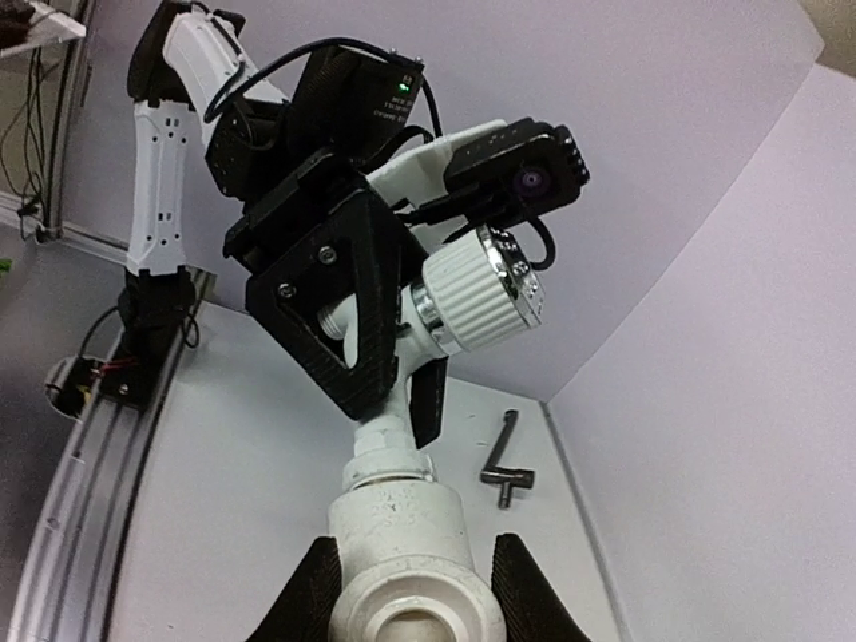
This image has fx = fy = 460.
How far must I push the gripper forward so the fingertips line up with the tap at (x=475, y=302)? Reply in plain English.

Counting only the direction the gripper points, the tap at (x=475, y=302) is ahead of the jaw tips by 62 millimetres.

how much sideways and how much vertical for the gripper to target the fitting at (x=408, y=549)
Reply in plain English.

Pointing the fingers straight at the fitting at (x=408, y=549) calls for a shift of 4 millimetres left and 5 millimetres up.

How far above or below the gripper's pointing line is the tap at (x=475, y=302) in the wrist camera image? Reply in plain English.

On the wrist cam picture, the tap at (x=475, y=302) is away from where the fingers aim, vertically, by 33 millimetres up.

can u tell if the tap at (x=475, y=302) is left or right of gripper
Reply in plain English.

With the gripper as reference, the tap at (x=475, y=302) sits to the right.

